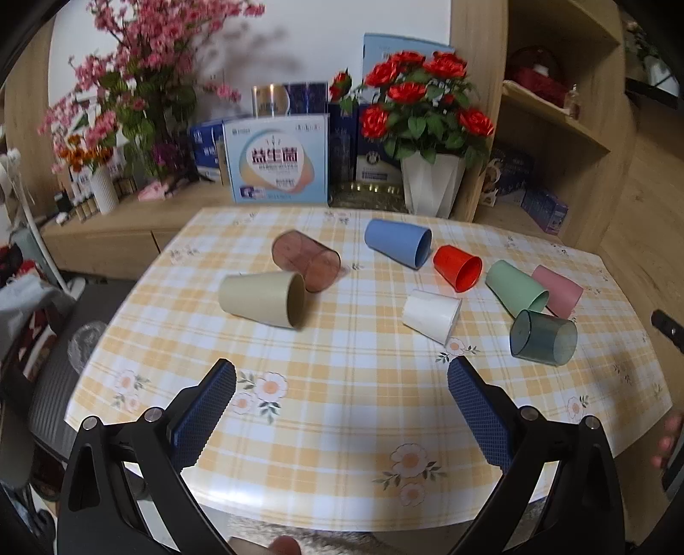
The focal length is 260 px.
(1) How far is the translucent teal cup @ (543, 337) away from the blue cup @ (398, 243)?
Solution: Estimated: 26.7 centimetres.
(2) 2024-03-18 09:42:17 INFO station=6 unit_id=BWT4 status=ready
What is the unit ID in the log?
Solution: BWT4
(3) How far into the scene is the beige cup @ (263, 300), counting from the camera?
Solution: The depth is 30.1 centimetres.
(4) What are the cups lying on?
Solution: They are on a table with a yellow and white checked, floral cover.
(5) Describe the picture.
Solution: Two dark gripper jaws reach over a table where several colourful cups lie on their sides, with flowers and boxes behind.
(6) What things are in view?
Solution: Cups, a table, flowers, a white planter, boxes, shelves and gripper jaws.
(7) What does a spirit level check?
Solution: It checks whether a surface is perfectly horizontal or vertical.
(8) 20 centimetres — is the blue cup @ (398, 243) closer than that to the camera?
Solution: no
